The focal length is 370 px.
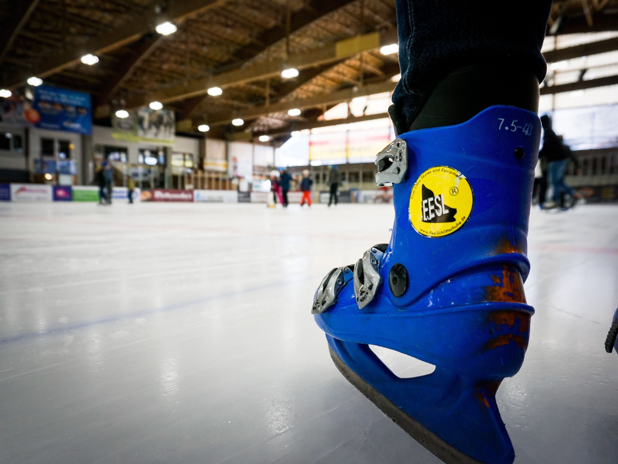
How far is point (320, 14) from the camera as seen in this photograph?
961cm

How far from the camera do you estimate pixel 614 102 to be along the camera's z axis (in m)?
16.1

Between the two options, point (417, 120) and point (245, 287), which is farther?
point (245, 287)

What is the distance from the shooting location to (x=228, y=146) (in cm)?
2133

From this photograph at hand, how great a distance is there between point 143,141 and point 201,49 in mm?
4860

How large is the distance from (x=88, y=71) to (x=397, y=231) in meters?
15.6

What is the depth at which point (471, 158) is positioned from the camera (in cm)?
41

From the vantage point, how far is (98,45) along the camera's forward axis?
9.03 meters

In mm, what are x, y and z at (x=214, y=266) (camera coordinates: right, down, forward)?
(-369, 135, 1425)

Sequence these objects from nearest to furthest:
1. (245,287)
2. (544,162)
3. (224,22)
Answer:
1. (245,287)
2. (544,162)
3. (224,22)

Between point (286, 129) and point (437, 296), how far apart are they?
21888mm

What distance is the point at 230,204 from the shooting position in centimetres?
1312

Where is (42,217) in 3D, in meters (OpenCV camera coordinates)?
(-3.11, -0.16, 4.24)

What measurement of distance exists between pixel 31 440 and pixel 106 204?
10.4 m

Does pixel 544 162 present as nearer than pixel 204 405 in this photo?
No

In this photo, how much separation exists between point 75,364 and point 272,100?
17247mm

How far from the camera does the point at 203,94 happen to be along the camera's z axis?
15.7 m

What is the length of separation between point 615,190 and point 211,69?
16.3 m

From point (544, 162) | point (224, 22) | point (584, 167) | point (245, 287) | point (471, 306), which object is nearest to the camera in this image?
point (471, 306)

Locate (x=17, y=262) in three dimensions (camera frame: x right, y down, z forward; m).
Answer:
(-1.16, 0.12, 1.44)

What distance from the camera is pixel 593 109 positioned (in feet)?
54.2

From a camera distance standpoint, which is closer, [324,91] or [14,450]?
[14,450]

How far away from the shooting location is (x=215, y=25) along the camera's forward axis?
429 inches
